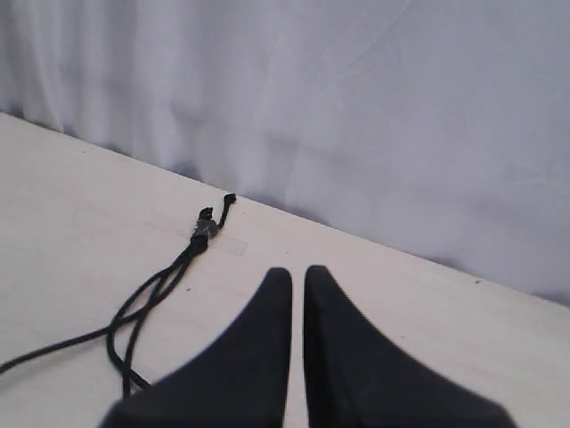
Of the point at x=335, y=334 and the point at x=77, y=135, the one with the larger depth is the point at x=77, y=135.
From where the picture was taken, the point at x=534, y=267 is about 24.6 inches away.
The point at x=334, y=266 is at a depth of 24.2 inches.
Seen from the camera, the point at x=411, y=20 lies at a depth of 20.3 inches.
